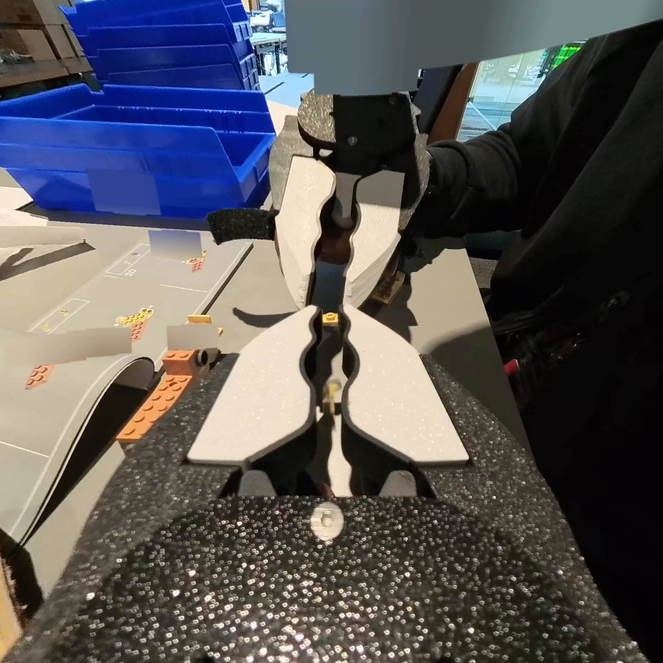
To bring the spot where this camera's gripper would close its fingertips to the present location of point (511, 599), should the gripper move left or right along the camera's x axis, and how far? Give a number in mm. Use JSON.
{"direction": "right", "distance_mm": 27}

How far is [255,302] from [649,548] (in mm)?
312

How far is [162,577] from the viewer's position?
4.3 cm

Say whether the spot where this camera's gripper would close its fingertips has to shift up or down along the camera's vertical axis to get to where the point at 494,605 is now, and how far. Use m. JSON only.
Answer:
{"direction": "down", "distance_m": 0.050}

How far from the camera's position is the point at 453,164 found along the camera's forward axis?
0.28 metres

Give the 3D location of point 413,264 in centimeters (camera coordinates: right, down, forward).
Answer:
(9.0, -7.3, 30.6)

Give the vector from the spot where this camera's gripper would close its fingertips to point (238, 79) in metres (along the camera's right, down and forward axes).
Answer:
(-0.187, -0.495, 0.416)

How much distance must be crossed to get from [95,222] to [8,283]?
0.12 m

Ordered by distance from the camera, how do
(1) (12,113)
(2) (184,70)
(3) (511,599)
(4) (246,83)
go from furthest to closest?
(4) (246,83) > (2) (184,70) > (1) (12,113) > (3) (511,599)

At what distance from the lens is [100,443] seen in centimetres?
17.2

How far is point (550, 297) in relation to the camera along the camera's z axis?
0.867ft

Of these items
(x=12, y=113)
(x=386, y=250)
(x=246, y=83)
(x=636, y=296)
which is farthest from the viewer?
(x=246, y=83)

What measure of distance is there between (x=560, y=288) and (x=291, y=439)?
293mm

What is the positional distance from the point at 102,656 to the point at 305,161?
190 mm

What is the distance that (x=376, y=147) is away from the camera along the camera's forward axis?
16.2 centimetres

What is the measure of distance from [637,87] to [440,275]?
7.57 inches

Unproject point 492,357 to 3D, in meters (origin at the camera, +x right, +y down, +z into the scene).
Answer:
(0.129, 0.021, 0.224)

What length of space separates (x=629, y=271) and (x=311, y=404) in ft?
0.83

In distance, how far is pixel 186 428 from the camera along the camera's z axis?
0.07 metres

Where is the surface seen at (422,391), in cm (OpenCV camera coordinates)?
(2.6, 1.7, 8.0)

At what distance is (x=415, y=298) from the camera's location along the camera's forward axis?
270 millimetres

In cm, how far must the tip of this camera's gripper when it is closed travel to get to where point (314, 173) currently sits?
8.2

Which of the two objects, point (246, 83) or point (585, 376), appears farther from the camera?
point (246, 83)

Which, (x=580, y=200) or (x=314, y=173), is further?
(x=580, y=200)

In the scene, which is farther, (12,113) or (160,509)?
(12,113)

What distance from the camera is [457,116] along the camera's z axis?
1.35 m

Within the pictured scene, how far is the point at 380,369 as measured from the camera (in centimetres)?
8.9
